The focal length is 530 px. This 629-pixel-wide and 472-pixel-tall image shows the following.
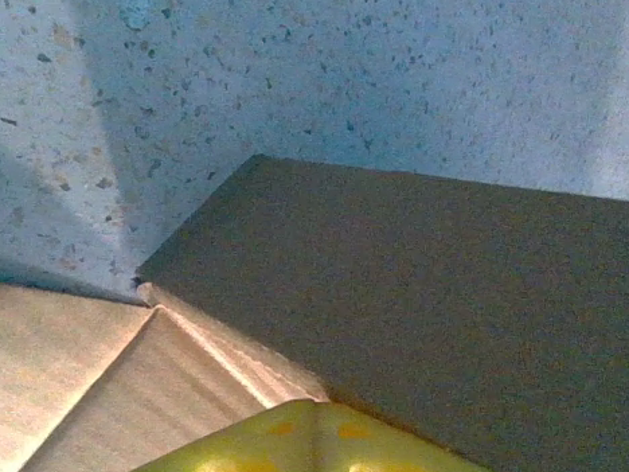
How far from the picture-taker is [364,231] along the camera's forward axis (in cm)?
11.1

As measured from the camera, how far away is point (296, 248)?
0.116 meters

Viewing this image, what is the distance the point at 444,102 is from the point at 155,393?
0.156 m

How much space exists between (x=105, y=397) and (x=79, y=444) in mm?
13

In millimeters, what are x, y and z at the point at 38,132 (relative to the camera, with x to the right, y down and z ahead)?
(-59, -22, 111)

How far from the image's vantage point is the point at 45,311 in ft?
0.392

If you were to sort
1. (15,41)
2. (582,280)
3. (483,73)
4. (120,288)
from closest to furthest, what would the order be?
(582,280)
(15,41)
(120,288)
(483,73)

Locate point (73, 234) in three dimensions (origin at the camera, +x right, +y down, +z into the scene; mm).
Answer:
(-56, 0, 121)

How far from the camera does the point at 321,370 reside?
0.091m

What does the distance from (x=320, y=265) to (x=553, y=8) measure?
0.767ft

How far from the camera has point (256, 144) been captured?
0.153m

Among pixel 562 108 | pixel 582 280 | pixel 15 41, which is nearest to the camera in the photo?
pixel 582 280

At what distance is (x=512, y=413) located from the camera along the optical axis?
7.3 cm

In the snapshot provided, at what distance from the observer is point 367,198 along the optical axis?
0.387ft

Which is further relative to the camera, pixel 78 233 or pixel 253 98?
pixel 253 98

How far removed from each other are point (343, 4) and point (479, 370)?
12.7cm

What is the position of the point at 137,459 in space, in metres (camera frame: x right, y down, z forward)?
(-0.050, 0.063, 0.146)

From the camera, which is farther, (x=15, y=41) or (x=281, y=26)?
(x=281, y=26)

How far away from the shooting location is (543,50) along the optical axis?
0.888 feet

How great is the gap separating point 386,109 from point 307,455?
145 millimetres

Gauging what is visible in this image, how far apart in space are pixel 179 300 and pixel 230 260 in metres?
0.015

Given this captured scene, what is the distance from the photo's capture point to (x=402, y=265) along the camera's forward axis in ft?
0.329

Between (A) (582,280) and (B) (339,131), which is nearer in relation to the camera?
(A) (582,280)
